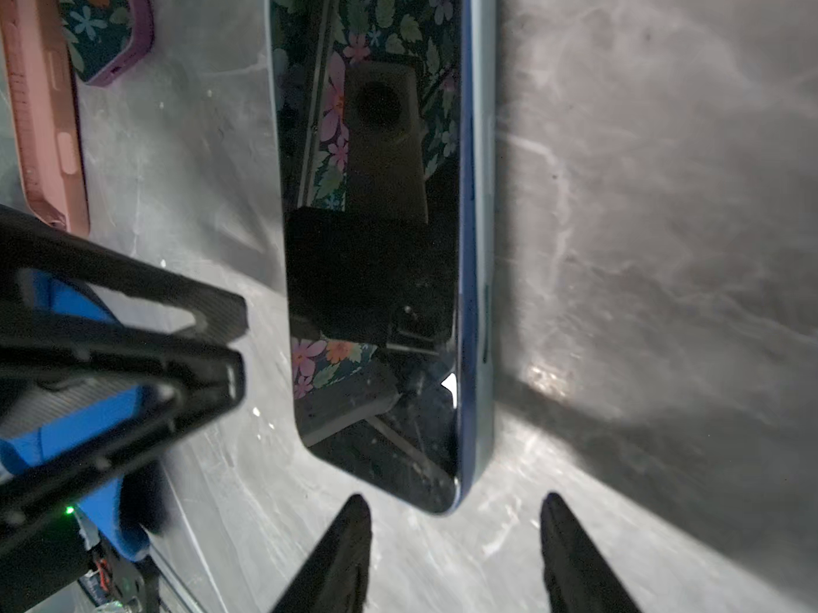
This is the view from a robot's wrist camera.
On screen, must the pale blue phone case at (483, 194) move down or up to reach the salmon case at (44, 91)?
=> up
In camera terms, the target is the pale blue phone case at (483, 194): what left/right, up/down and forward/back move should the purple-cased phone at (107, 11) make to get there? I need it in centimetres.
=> right 16.2 centimeters, down 9.4 centimeters, back 7.9 centimeters
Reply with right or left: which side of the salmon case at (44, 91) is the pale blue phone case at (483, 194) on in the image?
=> right
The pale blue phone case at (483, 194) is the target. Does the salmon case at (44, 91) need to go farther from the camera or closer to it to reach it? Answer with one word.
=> closer
